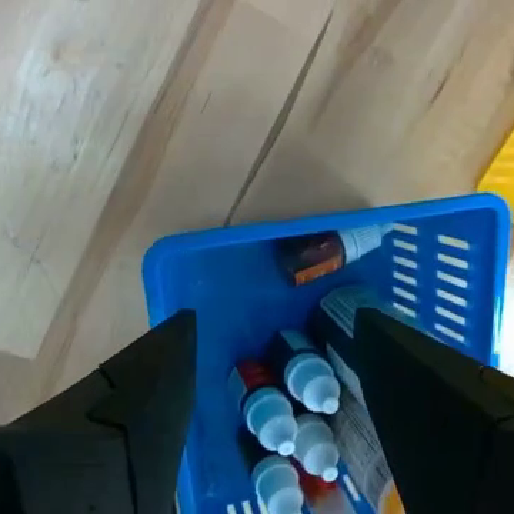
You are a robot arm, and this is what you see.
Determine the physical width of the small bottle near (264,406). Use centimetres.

1.7 centimetres

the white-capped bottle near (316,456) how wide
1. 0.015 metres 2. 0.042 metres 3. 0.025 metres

1

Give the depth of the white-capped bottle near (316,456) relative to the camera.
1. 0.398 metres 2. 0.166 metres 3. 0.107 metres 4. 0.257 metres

2

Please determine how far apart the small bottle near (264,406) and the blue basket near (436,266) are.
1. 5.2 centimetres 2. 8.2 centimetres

2

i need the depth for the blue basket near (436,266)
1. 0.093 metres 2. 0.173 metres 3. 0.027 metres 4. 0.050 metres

2

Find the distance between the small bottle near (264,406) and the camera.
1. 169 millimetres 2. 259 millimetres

1

